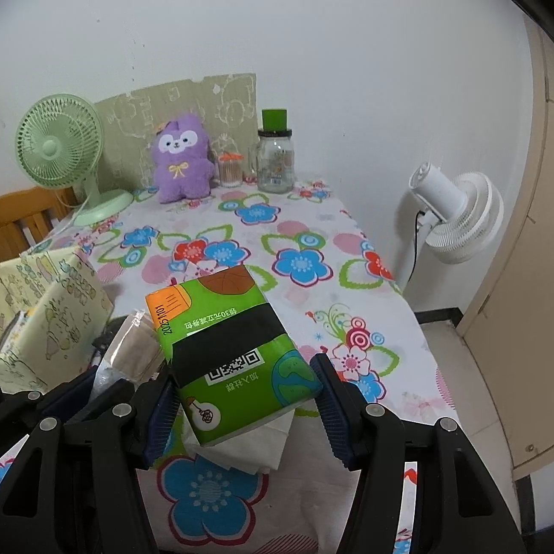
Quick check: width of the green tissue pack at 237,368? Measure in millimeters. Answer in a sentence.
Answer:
The green tissue pack at 237,368 has a width of 49 mm.
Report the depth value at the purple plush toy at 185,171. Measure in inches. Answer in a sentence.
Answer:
From where the picture was taken, the purple plush toy at 185,171 is about 20.3 in away.
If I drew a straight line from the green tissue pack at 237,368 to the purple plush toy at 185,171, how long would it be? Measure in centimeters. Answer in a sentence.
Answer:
The real-world distance between the green tissue pack at 237,368 and the purple plush toy at 185,171 is approximately 52.7 cm.
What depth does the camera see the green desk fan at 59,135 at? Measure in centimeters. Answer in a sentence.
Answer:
In this image, the depth of the green desk fan at 59,135 is roughly 34.2 cm.
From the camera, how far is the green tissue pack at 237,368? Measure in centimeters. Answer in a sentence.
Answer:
In camera coordinates, the green tissue pack at 237,368 has a depth of 9.7 cm.
